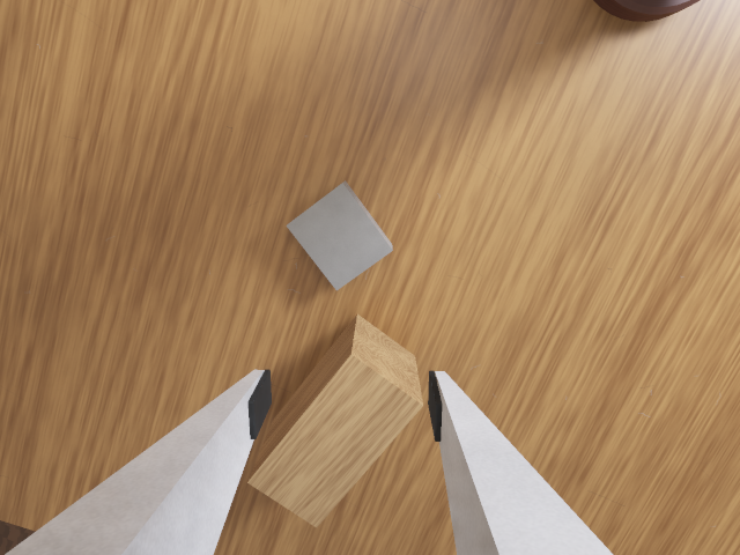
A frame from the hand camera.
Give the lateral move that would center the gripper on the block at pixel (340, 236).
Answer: 1.6cm left
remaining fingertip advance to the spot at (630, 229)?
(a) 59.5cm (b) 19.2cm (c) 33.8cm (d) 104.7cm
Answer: (b) 19.2cm
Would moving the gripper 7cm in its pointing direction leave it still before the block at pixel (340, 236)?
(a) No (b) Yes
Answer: (b) Yes
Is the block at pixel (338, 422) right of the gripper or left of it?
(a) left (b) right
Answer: (a) left
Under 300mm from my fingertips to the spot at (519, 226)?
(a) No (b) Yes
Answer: (b) Yes
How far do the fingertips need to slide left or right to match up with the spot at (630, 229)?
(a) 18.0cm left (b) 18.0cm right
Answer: (b) 18.0cm right
